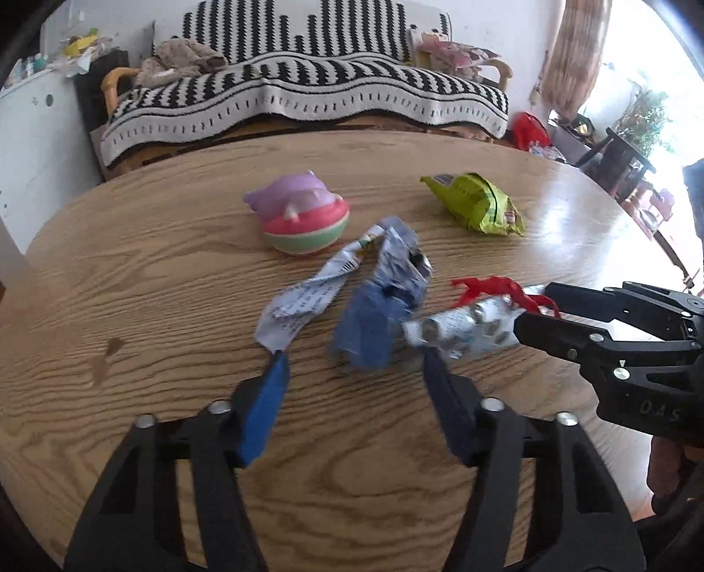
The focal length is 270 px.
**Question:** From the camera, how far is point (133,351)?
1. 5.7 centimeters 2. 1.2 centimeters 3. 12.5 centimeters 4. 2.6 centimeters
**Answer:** 3

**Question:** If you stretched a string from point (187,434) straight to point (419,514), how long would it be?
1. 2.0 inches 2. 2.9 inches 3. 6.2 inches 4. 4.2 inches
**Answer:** 4

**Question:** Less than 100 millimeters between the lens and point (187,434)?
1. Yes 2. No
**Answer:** 1

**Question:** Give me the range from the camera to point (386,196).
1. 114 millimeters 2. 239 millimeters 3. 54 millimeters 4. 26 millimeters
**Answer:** 2

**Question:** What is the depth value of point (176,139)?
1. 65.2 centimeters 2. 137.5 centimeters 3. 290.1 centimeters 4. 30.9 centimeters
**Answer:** 1

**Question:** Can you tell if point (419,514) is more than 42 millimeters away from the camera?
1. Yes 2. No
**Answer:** 1

